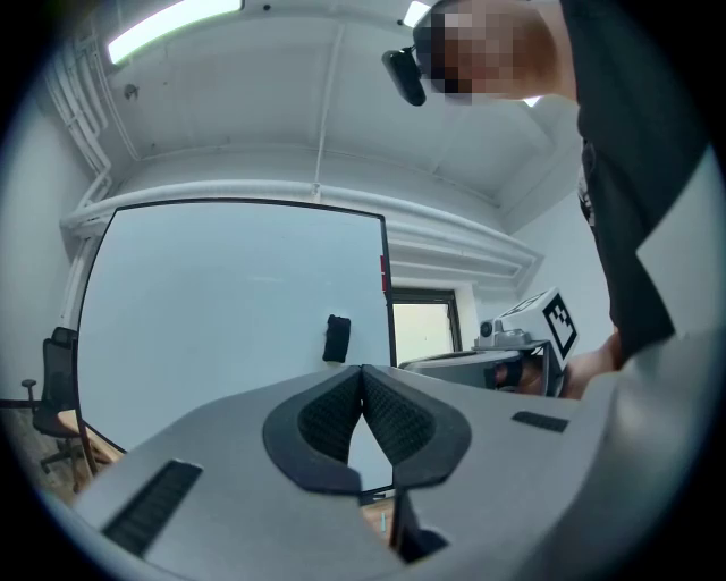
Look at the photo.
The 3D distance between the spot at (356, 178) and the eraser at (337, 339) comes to 5.7 ft.
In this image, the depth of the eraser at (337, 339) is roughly 1.4 ft.
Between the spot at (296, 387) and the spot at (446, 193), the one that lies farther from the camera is the spot at (446, 193).
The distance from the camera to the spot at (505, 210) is 6.8 ft.
